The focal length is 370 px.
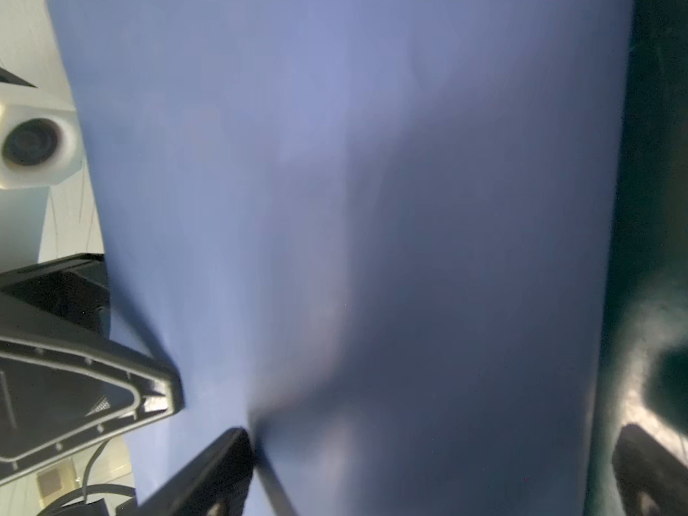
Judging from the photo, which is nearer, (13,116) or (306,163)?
(306,163)

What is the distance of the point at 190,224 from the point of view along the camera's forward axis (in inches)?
4.31

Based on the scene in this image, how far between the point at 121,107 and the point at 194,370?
0.082 m

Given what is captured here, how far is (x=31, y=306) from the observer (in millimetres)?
172

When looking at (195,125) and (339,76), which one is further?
(195,125)

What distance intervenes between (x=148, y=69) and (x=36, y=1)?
25.47 inches

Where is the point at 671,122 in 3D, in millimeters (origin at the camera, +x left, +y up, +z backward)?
(-80, 31, -75)

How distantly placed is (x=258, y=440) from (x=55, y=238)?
0.665m

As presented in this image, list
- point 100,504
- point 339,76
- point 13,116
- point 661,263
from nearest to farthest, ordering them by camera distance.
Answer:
point 339,76
point 661,263
point 13,116
point 100,504

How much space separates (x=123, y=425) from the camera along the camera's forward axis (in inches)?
6.57

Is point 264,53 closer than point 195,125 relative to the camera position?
Yes

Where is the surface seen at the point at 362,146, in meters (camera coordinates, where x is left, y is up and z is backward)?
(-0.003, 0.017, -0.060)

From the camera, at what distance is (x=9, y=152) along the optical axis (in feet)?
0.534

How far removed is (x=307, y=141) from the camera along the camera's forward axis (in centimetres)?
6.6

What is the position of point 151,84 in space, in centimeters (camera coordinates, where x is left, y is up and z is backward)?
(4.6, 4.1, -10.2)

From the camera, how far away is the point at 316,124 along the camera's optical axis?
2.49 inches

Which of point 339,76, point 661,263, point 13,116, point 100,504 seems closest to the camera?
point 339,76

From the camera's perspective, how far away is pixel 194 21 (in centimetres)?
7.9

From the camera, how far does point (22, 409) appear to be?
0.169 m

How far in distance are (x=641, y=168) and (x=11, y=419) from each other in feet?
0.736

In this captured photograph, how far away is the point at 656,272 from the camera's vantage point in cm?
8.4

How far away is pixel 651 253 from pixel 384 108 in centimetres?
8.2
